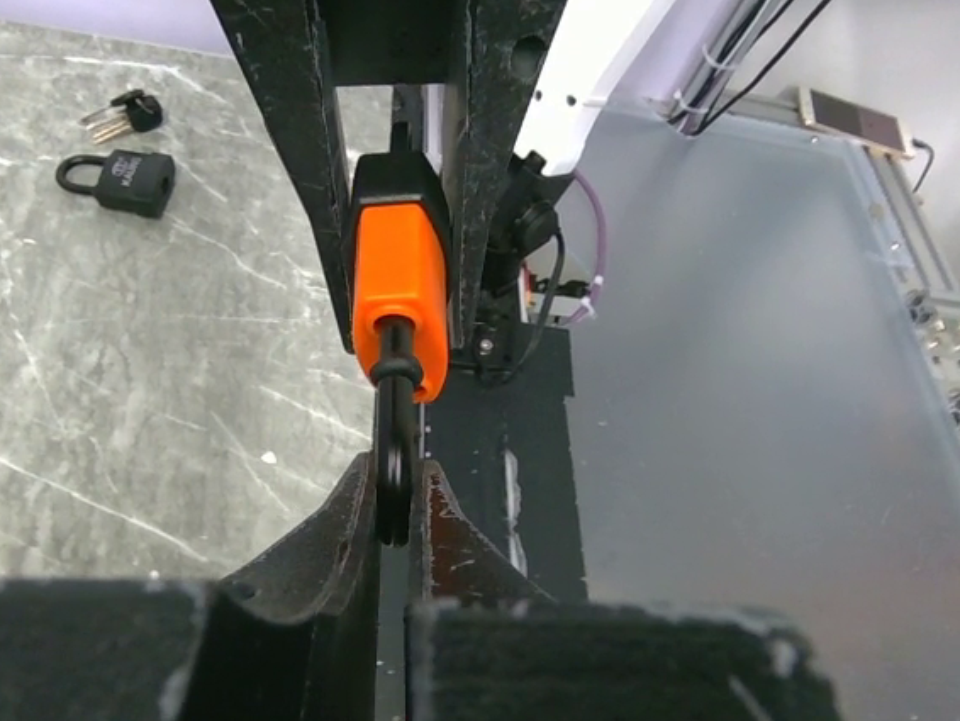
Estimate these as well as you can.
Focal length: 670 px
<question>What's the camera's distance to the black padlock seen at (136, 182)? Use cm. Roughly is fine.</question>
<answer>53 centimeters.</answer>
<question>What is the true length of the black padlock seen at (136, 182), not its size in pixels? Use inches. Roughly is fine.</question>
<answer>4 inches.</answer>
